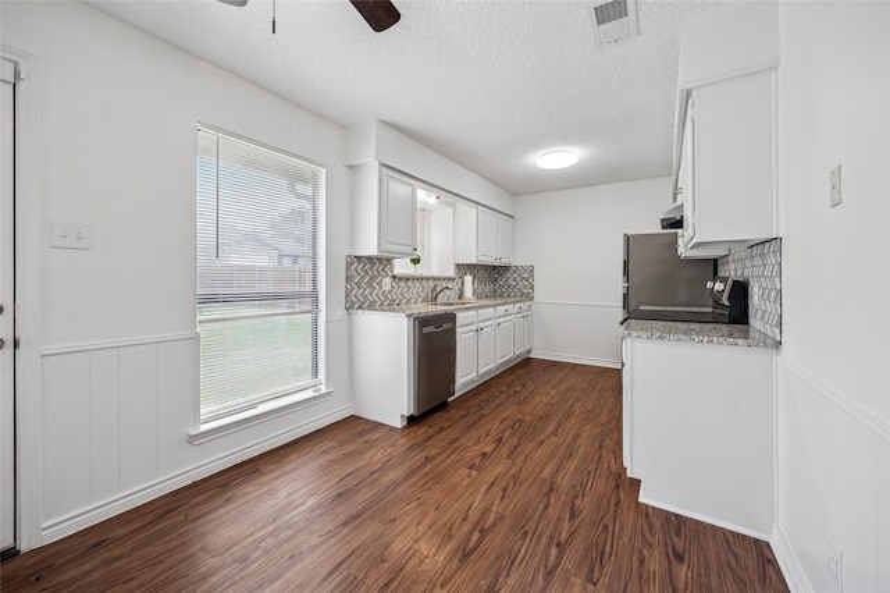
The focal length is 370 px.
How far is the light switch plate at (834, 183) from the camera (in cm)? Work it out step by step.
Edge pixels: (835, 166), (836, 207)
Physical span ≈ 11.7 cm
Span in the image = √((836 - 835)² + (207 - 166)²) = 41 px
Distance from the camera = focal length × physical span / span in the image = 370 × 11.7 / 41 = 105.6 cm
